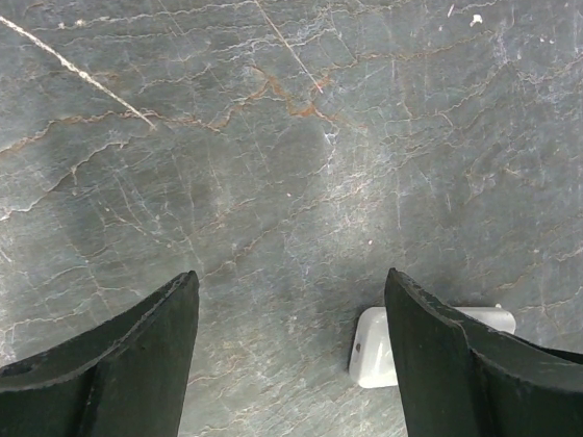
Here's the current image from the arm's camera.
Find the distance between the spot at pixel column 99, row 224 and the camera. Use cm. 20.1 centimeters
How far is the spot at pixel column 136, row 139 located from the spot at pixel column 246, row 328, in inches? 4.4 inches
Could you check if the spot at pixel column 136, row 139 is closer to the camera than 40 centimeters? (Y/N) Y
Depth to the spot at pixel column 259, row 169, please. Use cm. 23.1 centimeters
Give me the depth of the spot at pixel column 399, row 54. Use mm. 258 millimeters
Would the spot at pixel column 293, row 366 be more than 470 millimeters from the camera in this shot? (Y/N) N
